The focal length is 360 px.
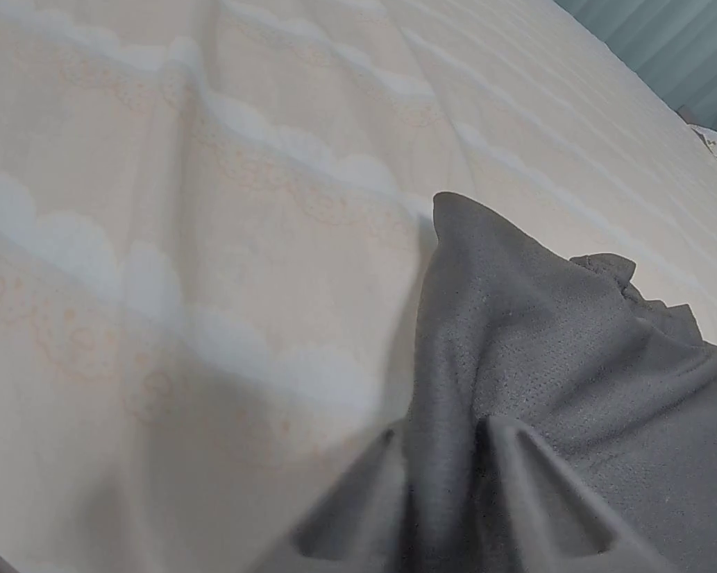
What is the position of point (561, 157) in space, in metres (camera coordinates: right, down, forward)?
(0.144, -0.093, 0.222)

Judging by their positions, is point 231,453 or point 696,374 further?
point 696,374

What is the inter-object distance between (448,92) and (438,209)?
11.2 cm

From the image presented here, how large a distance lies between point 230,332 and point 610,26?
5.628 feet

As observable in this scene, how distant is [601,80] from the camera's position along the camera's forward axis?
0.450 m

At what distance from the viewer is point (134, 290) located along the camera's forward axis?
0.290ft

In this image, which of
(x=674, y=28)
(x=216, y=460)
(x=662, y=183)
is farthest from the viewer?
(x=674, y=28)

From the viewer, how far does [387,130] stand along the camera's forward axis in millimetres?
150

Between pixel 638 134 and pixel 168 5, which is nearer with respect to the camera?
pixel 168 5

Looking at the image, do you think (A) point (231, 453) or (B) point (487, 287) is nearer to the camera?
(A) point (231, 453)

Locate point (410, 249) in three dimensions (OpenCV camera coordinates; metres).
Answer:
(0.018, -0.013, 0.126)

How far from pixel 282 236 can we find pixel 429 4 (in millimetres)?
285

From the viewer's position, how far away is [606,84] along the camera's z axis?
1.498 feet

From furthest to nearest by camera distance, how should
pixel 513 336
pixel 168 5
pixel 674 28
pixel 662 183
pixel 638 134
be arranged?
pixel 674 28, pixel 638 134, pixel 662 183, pixel 168 5, pixel 513 336

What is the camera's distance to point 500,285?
0.107 metres

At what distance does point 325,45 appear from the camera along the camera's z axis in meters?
0.160

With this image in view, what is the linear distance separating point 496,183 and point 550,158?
82 millimetres

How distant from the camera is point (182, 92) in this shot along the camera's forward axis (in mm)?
117

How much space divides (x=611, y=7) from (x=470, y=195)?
158.9 cm

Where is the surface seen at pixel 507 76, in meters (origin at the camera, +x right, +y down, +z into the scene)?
(0.116, -0.173, 0.248)

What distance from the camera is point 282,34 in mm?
151

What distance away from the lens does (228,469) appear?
0.080 m

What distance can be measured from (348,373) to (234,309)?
0.114 feet
